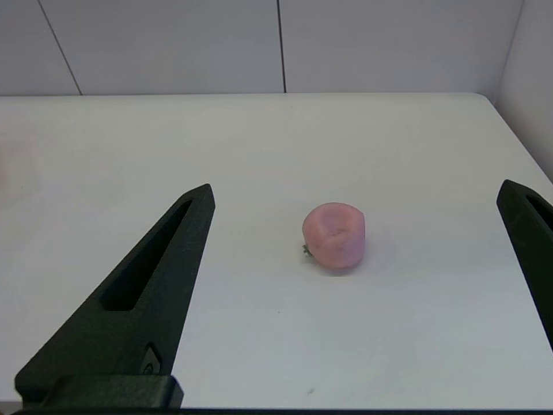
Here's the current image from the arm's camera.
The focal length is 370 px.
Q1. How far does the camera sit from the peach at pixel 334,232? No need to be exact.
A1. 35 cm

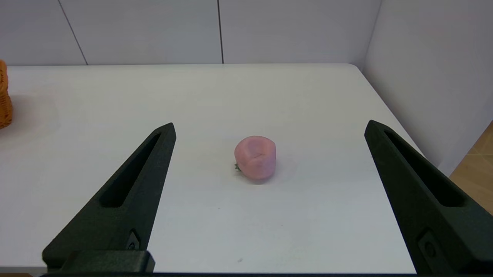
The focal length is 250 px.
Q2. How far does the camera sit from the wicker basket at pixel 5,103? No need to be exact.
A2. 48 cm

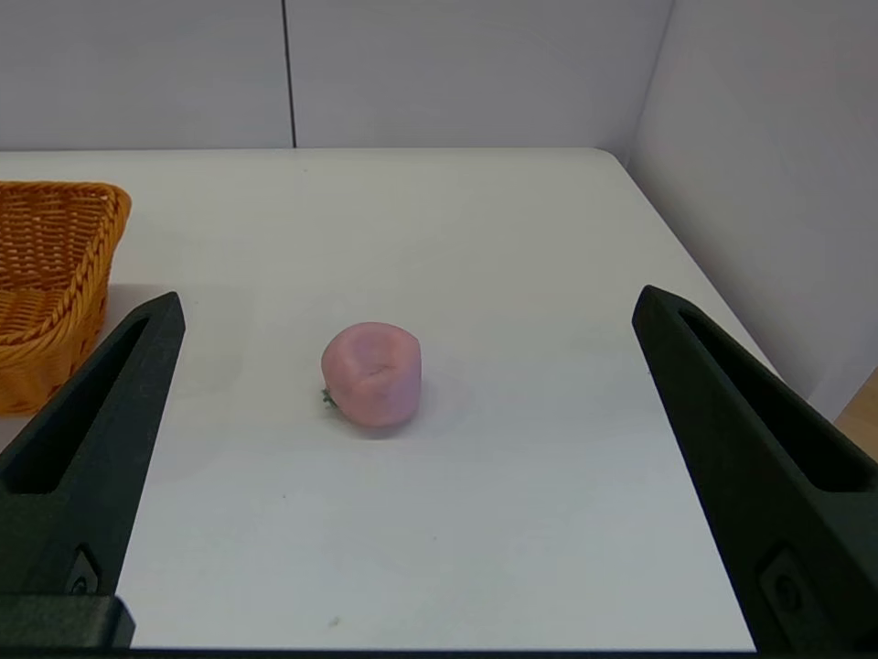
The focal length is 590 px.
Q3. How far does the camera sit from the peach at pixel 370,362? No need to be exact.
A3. 35 cm

